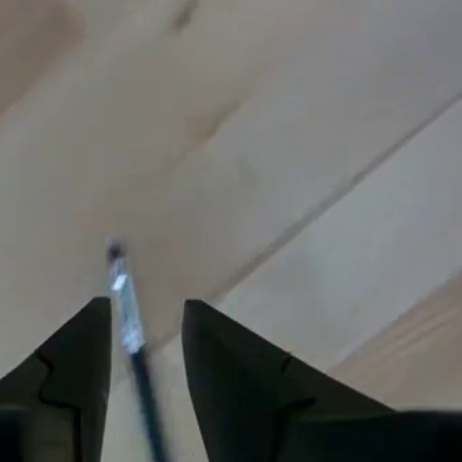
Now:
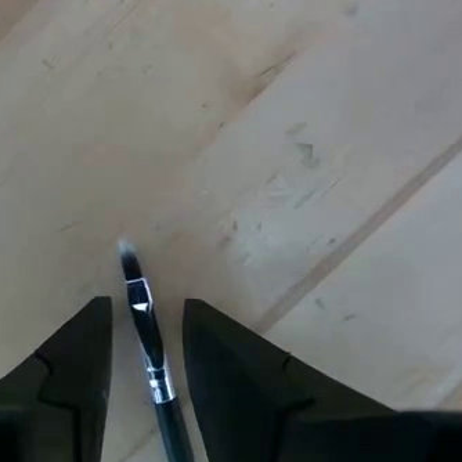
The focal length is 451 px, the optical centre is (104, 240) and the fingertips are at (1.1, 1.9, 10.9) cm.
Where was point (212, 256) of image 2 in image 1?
[178, 246]
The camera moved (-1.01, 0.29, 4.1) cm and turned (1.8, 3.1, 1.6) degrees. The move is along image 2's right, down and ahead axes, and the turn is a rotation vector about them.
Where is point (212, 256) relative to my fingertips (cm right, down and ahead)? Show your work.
Same point in image 1: (178, 246)
Lens distortion: small
With the camera's turn undone = (178, 246) rotated by (-1.8, -3.1, -1.6) degrees = (154, 258)
Parallax in x = 154 - 212 = -58 px
Pixels from centre = 154 - 104 = 50 px
Depth = (focal length × move right - pixels from centre × move ahead) / parallax = (451 × (-1.01) - 50 × 4.1) / (-58) = (-455.51 - 205) / (-58) = -660.51 / (-58) = 11.4 cm
Right of the camera = (x - centre x) × depth / focal length = (212 - 104) × 11.4 / 451 = 2.7 cm
Down from the camera = (y - centre y) × depth / focal length = (256 - 240) × 11.4 / 451 = 0.4 cm
From the fingertips = (right, down, depth) - fingertips = (2.7, 0.4, 11.4) - (1.1, 1.9, 10.9) = (1.6, -1.5, 0.5) cm
Between the fingers? maybe
